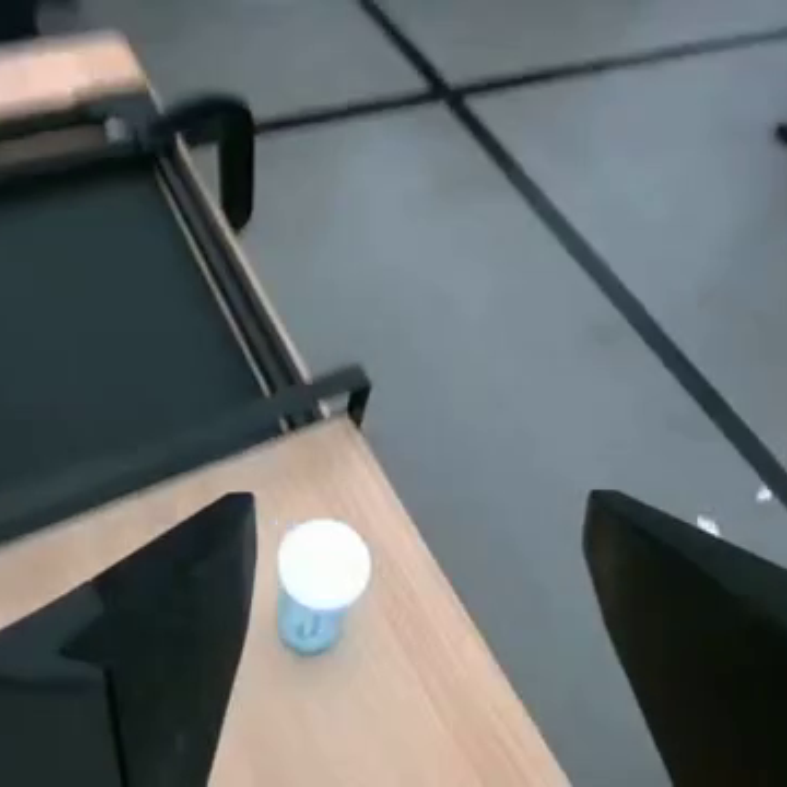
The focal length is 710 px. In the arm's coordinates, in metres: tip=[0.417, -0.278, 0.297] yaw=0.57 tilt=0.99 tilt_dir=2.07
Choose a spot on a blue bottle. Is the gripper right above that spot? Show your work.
Blue bottle: at (322, 584)
Going straight down, the gripper lands at: (330, 725)
Offset right in the image ~ -0.008 m
Offset up in the image ~ 0.025 m
Image right, in the arm's axes = (cos(yaw), sin(yaw)) = (cos(0.57), sin(0.57)) = (0.842, 0.540)
Image up, in the arm's axes = (-sin(yaw), cos(yaw)) = (-0.540, 0.842)
Move = offset right * image right + offset up * image up = -0.008 * (0.842, 0.540) + 0.025 * (-0.540, 0.842) = (-0.020, 0.017) m
New position = tip + move = (0.417, -0.278) + (-0.020, 0.017) = (0.397, -0.261) m
Length of the move = sqrt((-0.020)**2 + 0.017**2) = 0.026 m
Lined up (within 0.02 m)? 0.026 >= 0.02, so no
